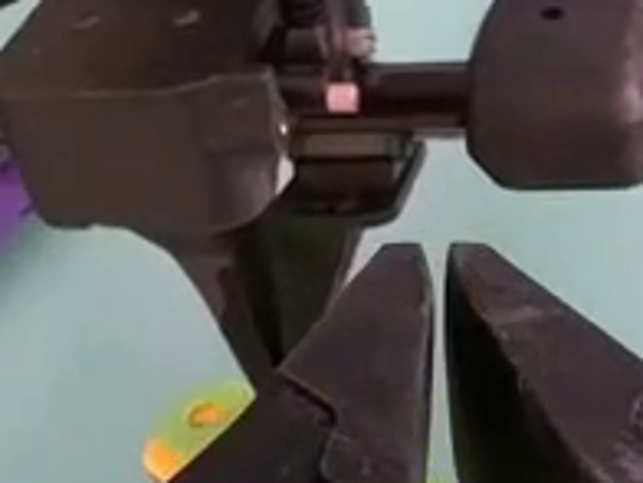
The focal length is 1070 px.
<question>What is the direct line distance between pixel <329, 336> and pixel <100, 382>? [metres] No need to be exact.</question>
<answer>Approximately 0.30 metres.</answer>
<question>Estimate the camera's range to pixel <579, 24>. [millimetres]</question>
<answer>About 226 millimetres.</answer>
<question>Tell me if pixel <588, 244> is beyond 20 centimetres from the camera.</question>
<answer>yes</answer>
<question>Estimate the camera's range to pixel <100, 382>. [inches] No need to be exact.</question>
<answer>Roughly 15 inches.</answer>
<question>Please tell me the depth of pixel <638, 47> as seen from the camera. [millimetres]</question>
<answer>About 218 millimetres from the camera.</answer>
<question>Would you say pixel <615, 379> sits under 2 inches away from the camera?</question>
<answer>no</answer>
